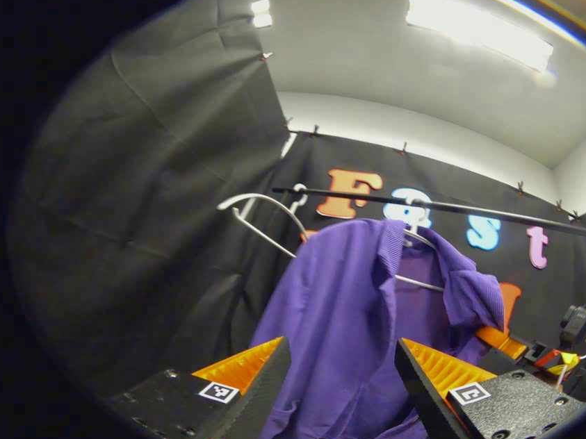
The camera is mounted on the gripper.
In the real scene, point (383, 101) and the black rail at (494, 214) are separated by 225.4 centimeters, point to point.
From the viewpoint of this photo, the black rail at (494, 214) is 28.7 centimeters away.
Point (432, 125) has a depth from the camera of 184.9 centimeters.
